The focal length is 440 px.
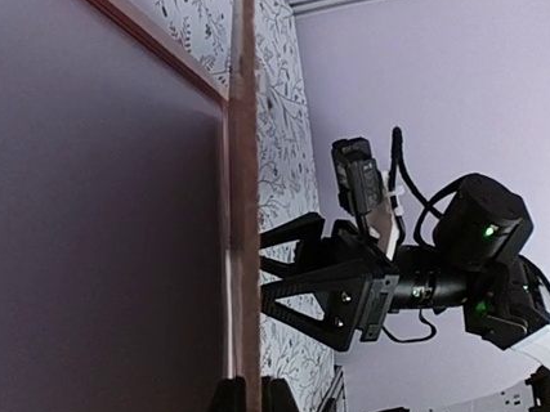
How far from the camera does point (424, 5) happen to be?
768mm

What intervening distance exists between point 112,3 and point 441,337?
776mm

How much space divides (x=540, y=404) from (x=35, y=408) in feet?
1.868

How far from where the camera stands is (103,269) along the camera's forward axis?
23.2 centimetres

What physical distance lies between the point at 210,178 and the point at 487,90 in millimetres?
614

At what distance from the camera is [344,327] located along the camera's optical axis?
11.73 inches

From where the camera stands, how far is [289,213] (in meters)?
0.606

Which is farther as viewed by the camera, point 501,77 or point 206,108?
point 501,77

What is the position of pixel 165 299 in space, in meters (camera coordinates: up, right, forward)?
(-0.064, -0.074, 0.288)

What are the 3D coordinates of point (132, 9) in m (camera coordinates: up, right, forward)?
(0.129, -0.094, 0.259)

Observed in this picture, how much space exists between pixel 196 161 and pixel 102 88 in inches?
4.58

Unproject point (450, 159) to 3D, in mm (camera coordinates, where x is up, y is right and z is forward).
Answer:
(83, 323, 763)

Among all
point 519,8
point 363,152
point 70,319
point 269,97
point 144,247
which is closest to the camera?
point 70,319

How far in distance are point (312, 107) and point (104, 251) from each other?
657mm

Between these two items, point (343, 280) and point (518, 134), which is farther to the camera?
point (518, 134)

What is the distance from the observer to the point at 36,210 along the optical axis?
19.0 centimetres

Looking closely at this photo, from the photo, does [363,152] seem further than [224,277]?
No

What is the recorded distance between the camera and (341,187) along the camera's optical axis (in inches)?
12.82

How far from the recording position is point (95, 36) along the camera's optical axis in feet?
0.789

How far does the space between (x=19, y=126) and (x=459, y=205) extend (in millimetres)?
303

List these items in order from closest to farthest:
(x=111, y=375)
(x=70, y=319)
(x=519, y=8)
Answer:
(x=70, y=319)
(x=111, y=375)
(x=519, y=8)

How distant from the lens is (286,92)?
0.669 meters

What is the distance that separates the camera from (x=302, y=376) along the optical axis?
0.588 metres
